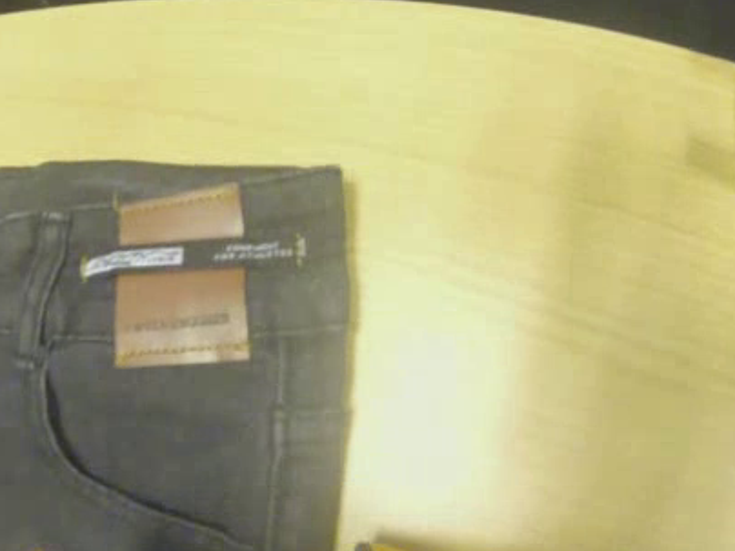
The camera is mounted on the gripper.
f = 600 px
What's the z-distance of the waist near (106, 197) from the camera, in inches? Roughly 8.1 inches
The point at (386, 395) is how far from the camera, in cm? Roughly 17.2 centimetres
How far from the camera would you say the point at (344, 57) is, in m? Roughly 0.213 metres
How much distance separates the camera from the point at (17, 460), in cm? Roughly 17.7 centimetres
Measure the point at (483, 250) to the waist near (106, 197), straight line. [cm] Roughly 14.0 centimetres
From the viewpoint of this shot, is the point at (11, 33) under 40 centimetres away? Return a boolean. True
